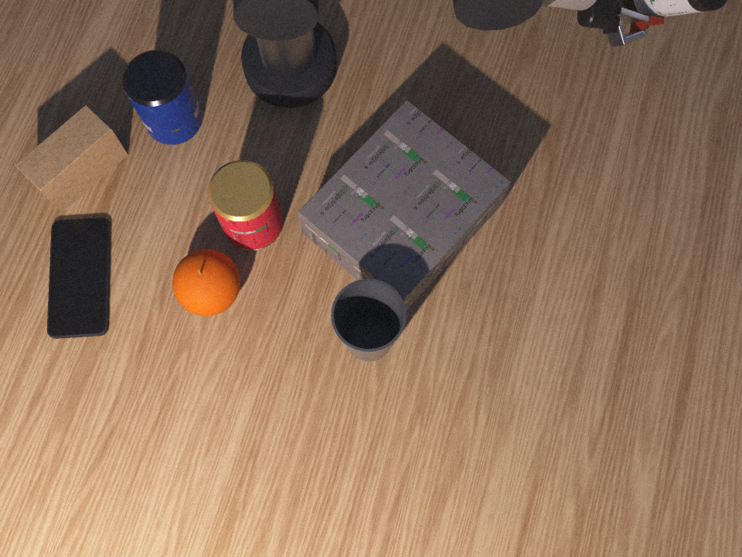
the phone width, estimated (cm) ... 7.2
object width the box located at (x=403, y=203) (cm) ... 20.1
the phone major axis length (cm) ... 14.7
